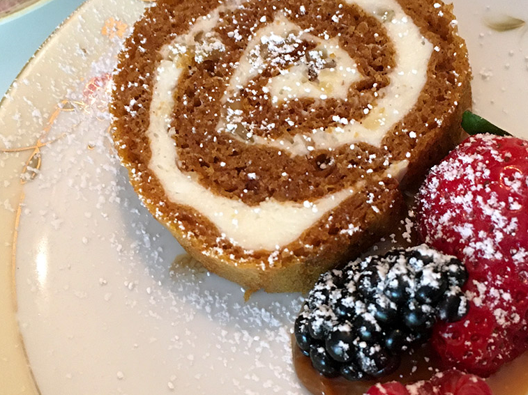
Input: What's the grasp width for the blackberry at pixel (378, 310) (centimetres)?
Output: approx. 1.9 centimetres
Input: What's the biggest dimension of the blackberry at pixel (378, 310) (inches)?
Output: approx. 1.2 inches
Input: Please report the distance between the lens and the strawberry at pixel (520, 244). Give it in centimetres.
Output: approx. 14.9 centimetres
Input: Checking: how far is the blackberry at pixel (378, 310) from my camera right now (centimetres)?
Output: approx. 14.8 centimetres
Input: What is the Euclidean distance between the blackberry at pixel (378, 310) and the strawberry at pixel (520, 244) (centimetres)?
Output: approx. 2.6 centimetres
